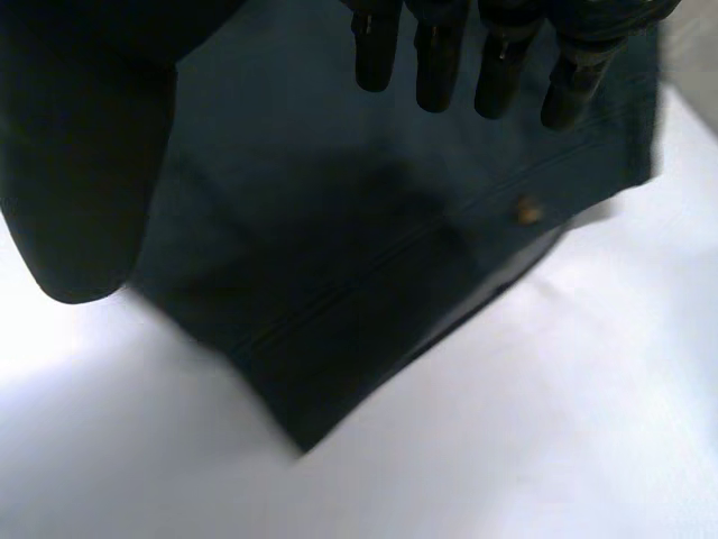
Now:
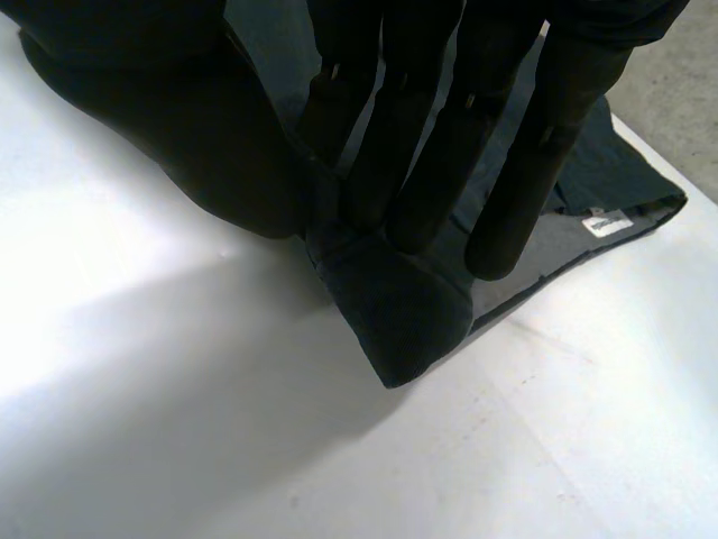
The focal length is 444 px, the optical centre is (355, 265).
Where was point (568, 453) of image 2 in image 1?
[568, 388]
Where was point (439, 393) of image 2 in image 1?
[474, 325]
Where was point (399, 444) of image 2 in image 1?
[440, 352]
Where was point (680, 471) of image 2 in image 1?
[663, 424]
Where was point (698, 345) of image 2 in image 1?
[715, 337]
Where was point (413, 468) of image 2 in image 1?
[447, 369]
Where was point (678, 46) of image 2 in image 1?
out of view
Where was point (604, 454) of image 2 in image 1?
[599, 397]
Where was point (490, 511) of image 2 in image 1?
[499, 410]
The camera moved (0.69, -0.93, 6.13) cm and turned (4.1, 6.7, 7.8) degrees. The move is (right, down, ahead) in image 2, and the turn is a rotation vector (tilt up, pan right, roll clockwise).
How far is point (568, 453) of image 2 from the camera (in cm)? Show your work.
Match in image 1: (568, 388)
Lens distortion: small
With the camera's turn undone = (568, 388) rotated by (-4.1, -6.7, -7.8) degrees = (527, 390)
Disparity in y = 390 - 453 = -63 px
Pixels from centre = 390 - 265 = 125 px
Depth = (focal length * move down - pixels from centre * move ahead) / disparity = (444 * (-0.93) - 125 * 6.13) / (-63) = (-412.92 - 766.25) / (-63) = -1179.17 / (-63) = 18.7 cm
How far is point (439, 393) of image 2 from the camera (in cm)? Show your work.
Match in image 1: (474, 325)
Lens distortion: small
With the camera's turn undone = (474, 325) rotated by (-4.1, -6.7, -7.8) degrees = (430, 343)
Disparity in y = 343 - 393 = -50 px
Pixels from centre = 343 - 265 = 78 px
Depth = (focal length * move down - pixels from centre * move ahead) / disparity = (444 * (-0.93) - 78 * 6.13) / (-50) = (-412.92 - 478.14) / (-50) = -891.06 / (-50) = 17.8 cm
